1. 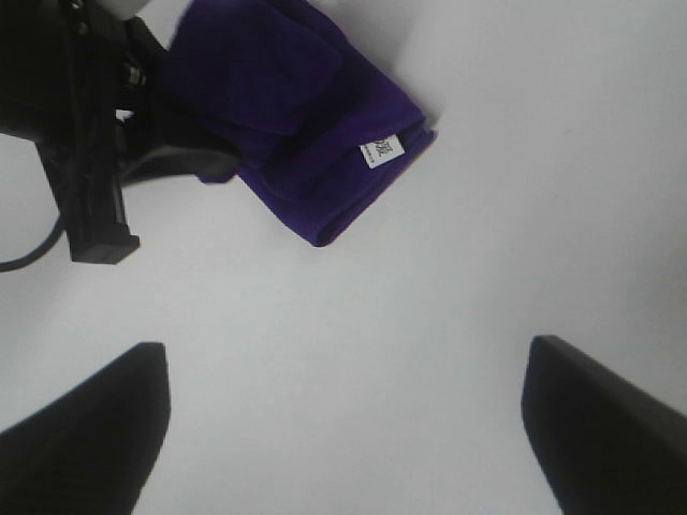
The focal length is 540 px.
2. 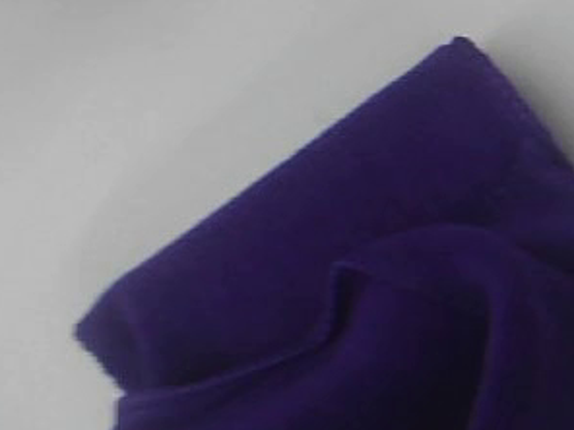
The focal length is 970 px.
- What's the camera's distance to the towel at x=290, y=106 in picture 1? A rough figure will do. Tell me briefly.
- That's 310 mm.
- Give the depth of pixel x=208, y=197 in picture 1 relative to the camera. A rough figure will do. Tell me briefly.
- Roughly 370 mm from the viewpoint.
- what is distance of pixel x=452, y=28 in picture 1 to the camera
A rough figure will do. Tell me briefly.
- About 322 mm.
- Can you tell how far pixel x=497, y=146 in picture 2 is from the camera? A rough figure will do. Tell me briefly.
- Looks like 208 mm.
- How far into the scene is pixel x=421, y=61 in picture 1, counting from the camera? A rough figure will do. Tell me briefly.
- Depth: 328 mm.
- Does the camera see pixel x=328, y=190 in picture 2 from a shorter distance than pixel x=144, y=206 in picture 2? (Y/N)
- Y
